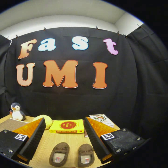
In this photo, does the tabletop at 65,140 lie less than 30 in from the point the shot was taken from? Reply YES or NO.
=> YES
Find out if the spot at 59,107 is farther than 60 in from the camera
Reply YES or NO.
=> NO
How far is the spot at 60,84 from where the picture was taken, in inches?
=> 28.5 in
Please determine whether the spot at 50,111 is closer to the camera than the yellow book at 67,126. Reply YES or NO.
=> NO
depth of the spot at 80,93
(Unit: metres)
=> 0.758 m
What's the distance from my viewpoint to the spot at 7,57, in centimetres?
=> 65.4 cm
